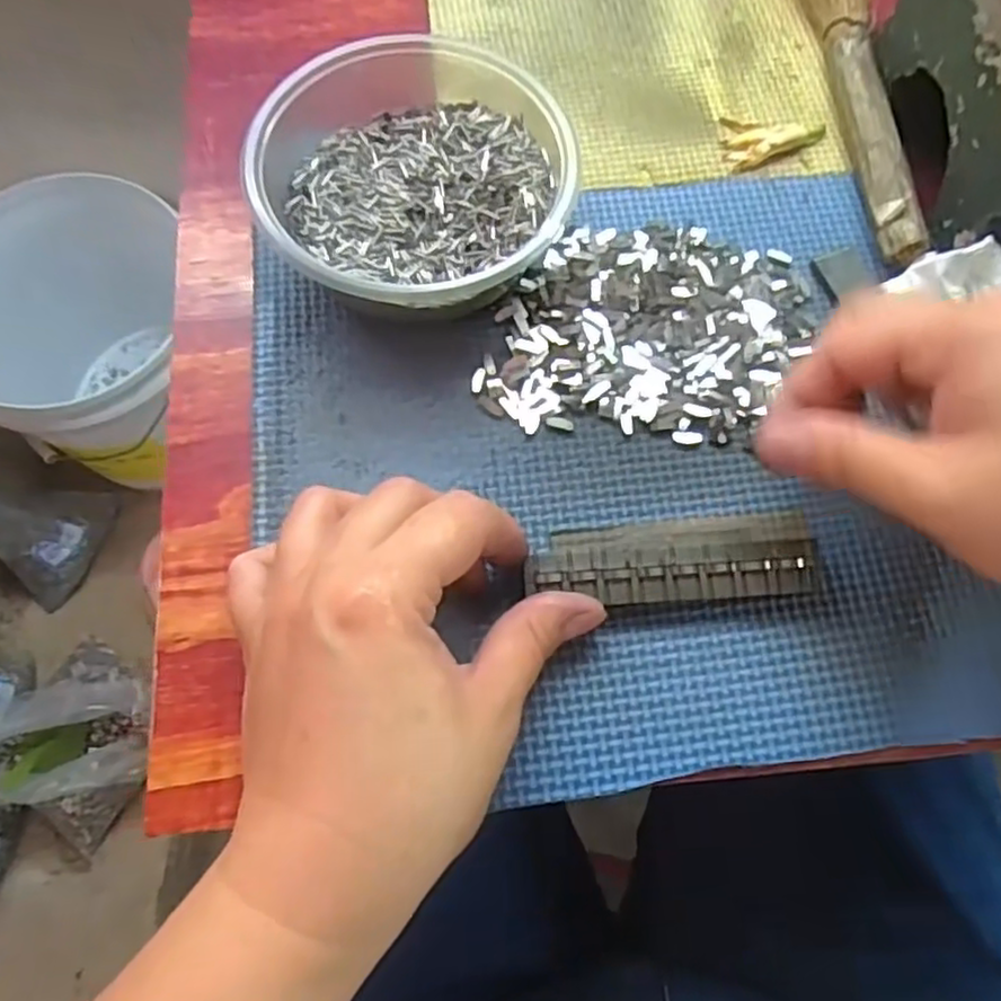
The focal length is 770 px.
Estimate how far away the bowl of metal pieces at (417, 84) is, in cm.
29.2
